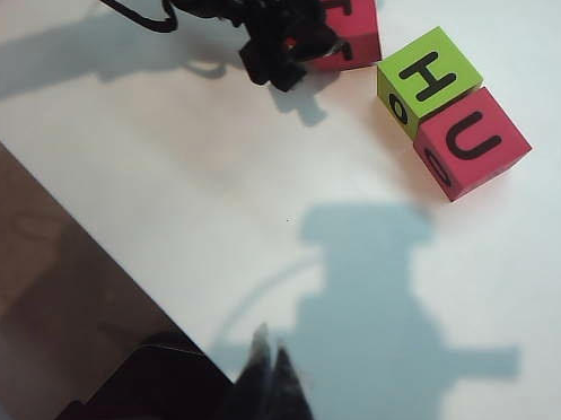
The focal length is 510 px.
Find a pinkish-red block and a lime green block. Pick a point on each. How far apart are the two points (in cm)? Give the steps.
Pinkish-red block: at (467, 143), depth: about 32.5 cm
Lime green block: at (424, 76), depth: about 34.4 cm
Gap in the image plane: about 5.2 cm
Depth gap = 34.4 - 32.5 = 1.9 cm
Straight-line distance = sqrt(gap in the image plane^2 + depth gap^2) = sqrt(5.2^2 + 1.9^2) = 5.5 cm
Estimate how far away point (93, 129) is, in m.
0.42
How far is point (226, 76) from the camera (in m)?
0.42
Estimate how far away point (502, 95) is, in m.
0.39
